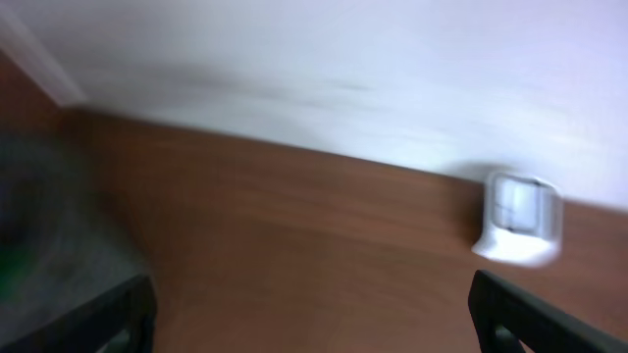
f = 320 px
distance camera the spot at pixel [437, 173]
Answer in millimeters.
589

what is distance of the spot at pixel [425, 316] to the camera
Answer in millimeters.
470

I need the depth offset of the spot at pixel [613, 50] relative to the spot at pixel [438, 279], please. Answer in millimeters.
-160

